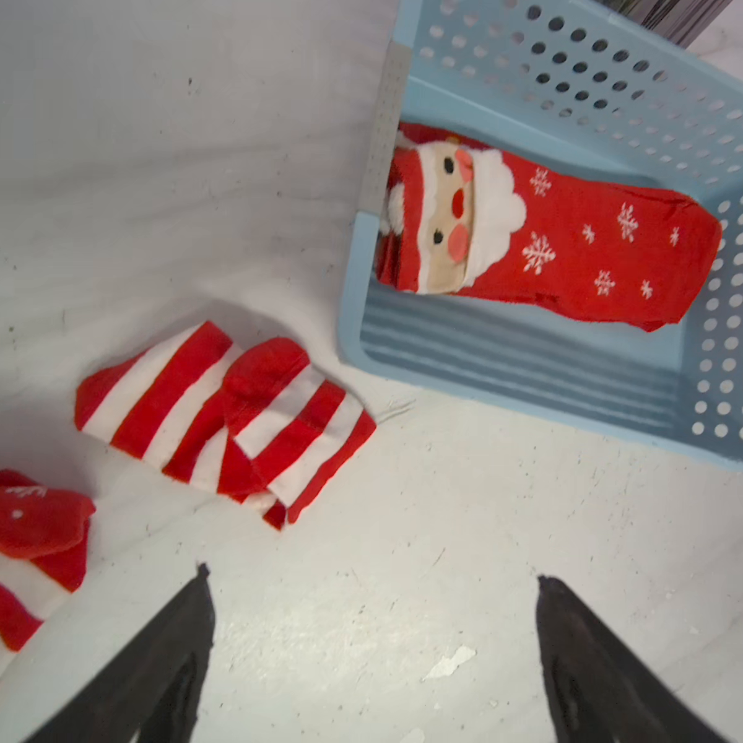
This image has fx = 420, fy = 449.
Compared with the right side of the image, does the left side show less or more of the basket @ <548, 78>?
less
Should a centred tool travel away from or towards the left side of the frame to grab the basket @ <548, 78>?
away from
